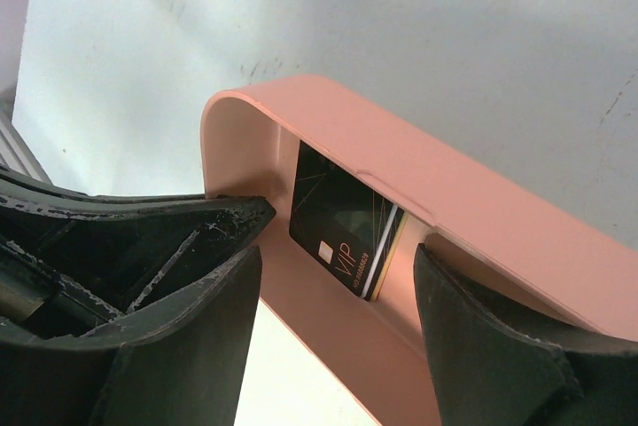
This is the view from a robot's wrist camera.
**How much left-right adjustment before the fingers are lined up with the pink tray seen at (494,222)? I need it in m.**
0.04 to the right

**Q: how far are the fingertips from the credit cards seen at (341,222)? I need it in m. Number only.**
0.02

